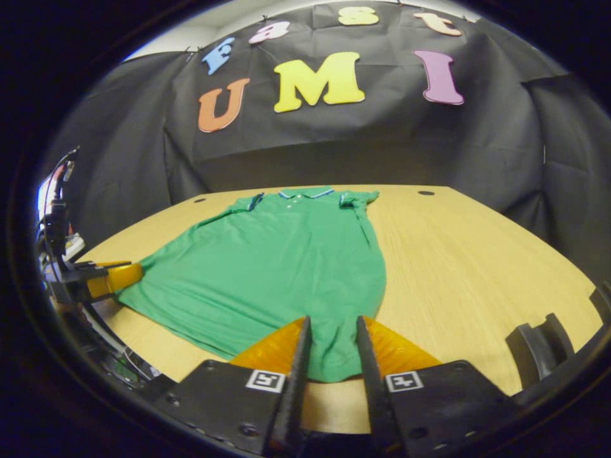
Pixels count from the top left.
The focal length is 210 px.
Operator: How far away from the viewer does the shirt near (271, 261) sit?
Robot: Approx. 268mm
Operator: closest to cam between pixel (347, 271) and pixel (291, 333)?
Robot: Pixel (291, 333)
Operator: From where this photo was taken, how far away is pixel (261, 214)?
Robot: Approx. 462mm
